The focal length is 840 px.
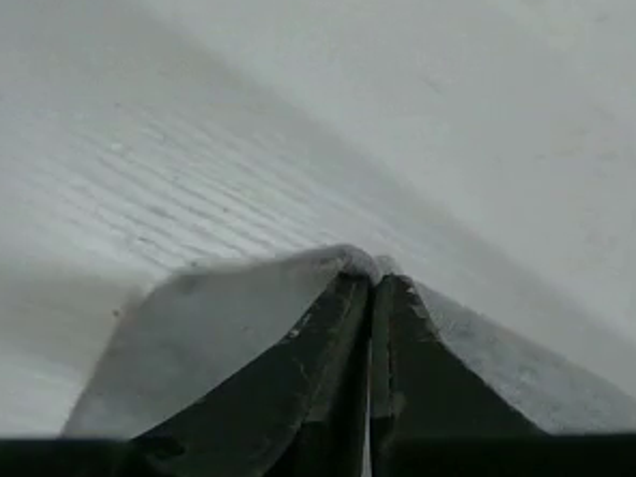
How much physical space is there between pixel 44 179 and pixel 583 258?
0.713ft

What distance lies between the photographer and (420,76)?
31.3cm

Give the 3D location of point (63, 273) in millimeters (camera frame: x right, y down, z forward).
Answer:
(-74, 10, 255)

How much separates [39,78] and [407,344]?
18.3 cm

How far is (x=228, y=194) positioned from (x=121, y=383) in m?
0.068

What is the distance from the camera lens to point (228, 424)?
3.30 inches

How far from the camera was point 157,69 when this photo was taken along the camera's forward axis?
26.8 centimetres

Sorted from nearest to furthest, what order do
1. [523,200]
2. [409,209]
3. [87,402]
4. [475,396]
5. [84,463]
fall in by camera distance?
1. [84,463]
2. [475,396]
3. [87,402]
4. [409,209]
5. [523,200]

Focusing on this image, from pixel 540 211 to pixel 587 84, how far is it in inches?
2.47

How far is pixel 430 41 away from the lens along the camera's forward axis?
1.034 ft

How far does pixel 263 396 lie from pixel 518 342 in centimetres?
25.7

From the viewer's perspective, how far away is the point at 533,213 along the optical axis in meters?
0.337

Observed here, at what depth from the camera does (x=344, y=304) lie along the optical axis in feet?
0.413

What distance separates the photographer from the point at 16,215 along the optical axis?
0.817 feet

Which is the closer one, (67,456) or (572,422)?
(67,456)

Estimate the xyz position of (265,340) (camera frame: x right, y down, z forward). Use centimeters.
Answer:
(-1.7, 3.4, 28.2)

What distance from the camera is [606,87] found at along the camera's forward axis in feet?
1.175

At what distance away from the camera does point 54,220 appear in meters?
0.254

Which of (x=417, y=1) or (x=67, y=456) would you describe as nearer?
(x=67, y=456)

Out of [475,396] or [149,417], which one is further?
[149,417]

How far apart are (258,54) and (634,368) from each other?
0.215m

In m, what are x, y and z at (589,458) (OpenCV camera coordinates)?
(0.011, 0.009, 0.033)

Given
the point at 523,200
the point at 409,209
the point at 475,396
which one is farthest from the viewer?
the point at 523,200
